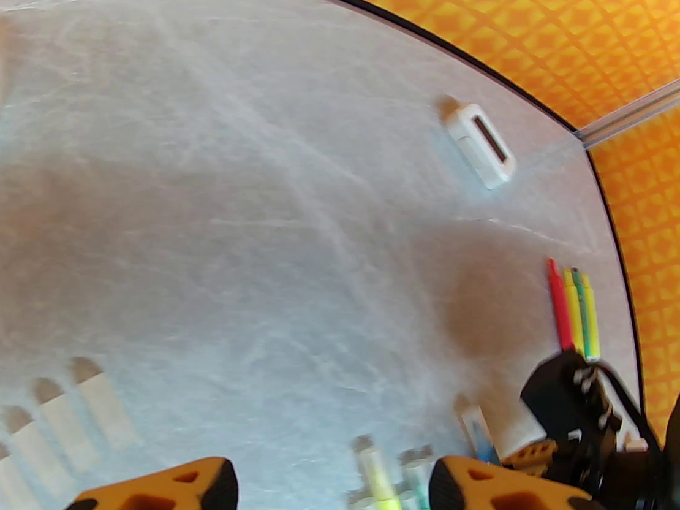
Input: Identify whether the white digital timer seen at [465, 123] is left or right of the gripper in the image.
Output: right
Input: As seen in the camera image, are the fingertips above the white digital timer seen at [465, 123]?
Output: No
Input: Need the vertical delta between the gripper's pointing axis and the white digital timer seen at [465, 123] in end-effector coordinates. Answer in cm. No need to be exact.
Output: up: 4
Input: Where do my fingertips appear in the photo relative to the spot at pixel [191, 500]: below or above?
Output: Above
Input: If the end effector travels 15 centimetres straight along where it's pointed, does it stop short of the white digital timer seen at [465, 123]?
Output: Yes
